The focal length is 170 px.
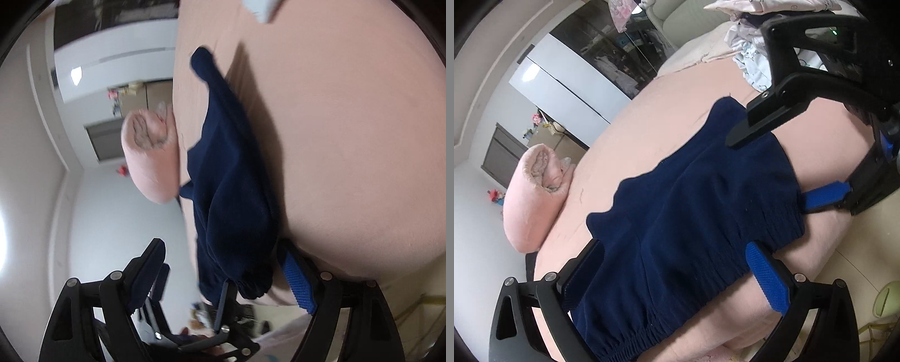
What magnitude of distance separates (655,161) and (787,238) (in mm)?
273

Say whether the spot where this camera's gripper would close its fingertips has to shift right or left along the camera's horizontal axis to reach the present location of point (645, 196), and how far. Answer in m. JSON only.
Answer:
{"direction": "left", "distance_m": 0.044}

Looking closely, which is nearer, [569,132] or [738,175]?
[738,175]

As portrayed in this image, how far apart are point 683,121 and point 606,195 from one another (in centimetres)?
26.2

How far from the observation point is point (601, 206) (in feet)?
1.321

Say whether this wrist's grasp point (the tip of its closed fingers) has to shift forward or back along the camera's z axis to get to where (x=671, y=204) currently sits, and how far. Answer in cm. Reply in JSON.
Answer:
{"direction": "forward", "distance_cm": 4.1}

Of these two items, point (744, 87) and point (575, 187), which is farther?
point (575, 187)

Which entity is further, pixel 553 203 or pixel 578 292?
pixel 553 203

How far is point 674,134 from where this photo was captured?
0.341 meters

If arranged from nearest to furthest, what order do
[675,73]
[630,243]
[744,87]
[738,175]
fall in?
1. [738,175]
2. [630,243]
3. [744,87]
4. [675,73]

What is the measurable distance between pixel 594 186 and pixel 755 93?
0.533m

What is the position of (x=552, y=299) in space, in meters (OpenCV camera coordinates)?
(-0.051, 0.045, 0.047)

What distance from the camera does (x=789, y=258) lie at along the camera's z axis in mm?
104

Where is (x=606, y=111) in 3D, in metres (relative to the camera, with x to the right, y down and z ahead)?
(-0.768, -0.892, 1.683)

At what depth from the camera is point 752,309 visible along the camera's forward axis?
0.101 meters

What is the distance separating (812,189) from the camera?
10.6cm

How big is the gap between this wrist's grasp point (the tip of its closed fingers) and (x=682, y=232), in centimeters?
2.5

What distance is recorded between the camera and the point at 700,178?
169 millimetres

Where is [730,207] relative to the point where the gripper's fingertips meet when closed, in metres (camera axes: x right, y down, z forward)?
(0.048, -0.020, 0.011)

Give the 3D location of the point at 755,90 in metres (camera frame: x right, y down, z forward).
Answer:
(0.142, -0.177, 0.242)

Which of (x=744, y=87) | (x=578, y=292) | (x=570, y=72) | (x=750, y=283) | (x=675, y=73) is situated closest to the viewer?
(x=578, y=292)

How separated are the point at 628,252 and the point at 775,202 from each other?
17.8 cm

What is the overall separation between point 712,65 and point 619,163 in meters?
0.459

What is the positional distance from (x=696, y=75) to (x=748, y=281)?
1.991ft

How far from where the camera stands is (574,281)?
67mm

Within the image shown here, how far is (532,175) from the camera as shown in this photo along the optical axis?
29.19 inches

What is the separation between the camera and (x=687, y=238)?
0.492 ft
